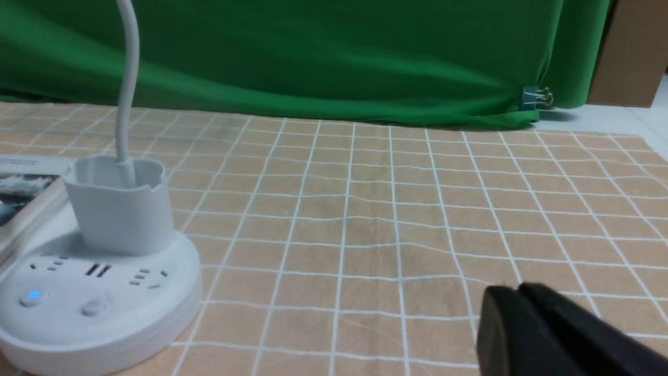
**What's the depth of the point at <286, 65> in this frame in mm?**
593

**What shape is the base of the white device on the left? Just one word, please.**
Round

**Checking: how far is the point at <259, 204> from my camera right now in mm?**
451

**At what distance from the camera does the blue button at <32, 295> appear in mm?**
303

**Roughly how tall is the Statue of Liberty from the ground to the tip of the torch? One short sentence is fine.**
It is about 93 metres tall, including its pedestal.

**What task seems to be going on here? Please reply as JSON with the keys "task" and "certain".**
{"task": "unclear; possibly handling or pressing the white device with buttons on the table", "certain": false}

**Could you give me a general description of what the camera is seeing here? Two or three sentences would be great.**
A tabletop covered in a tan surface with a grid of pale lines stretches out in front of a green cloth, which has a binder clip near its right end. On the left sits a white round-based device with buttons and a cord coming out of an upright holder, next to a partly visible flat object. A dark, blurry shape, probably part of the gripper, pokes in at the lower right.

